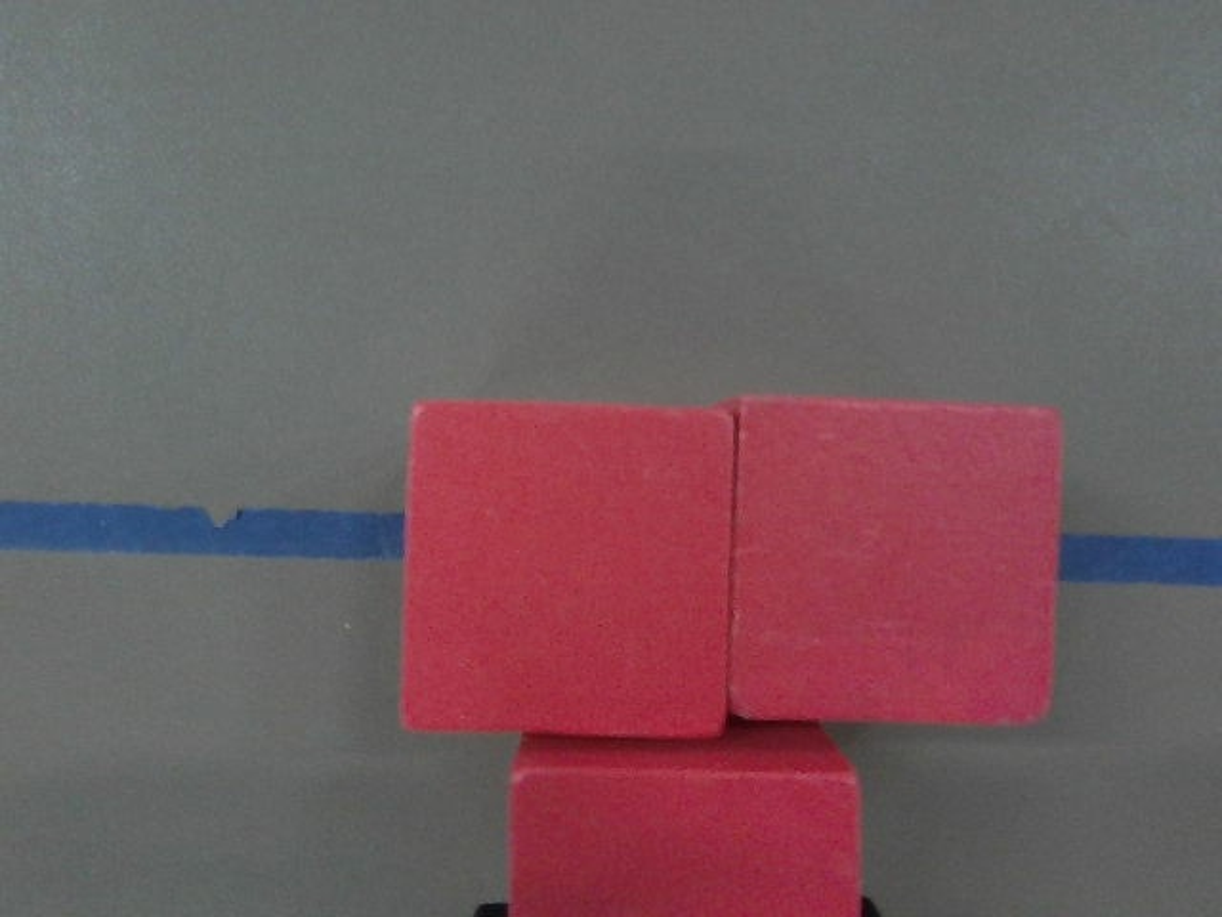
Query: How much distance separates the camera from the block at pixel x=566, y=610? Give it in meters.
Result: 0.140
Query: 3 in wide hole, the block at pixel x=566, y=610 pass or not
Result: Yep
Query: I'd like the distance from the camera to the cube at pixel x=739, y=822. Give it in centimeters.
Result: 13.3
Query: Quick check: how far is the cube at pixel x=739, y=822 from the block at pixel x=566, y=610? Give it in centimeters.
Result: 4.1
